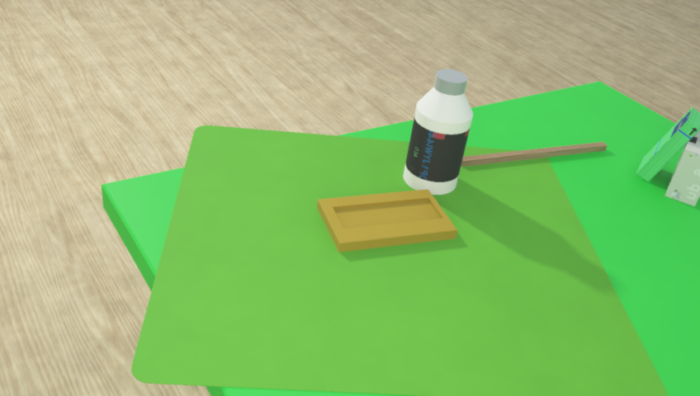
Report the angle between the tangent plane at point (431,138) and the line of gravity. About 0 deg
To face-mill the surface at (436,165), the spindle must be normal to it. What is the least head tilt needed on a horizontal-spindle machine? About 0 deg
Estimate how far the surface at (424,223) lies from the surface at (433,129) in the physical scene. About 3.6 inches
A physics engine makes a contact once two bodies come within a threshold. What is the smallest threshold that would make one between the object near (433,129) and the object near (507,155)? About 0.9 inches
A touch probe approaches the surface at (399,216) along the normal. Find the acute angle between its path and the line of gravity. About 0 deg
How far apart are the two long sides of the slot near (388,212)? About 1.3 inches
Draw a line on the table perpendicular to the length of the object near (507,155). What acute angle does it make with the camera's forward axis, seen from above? About 21 deg
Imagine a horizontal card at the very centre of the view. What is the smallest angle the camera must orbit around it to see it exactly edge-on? About 34 deg
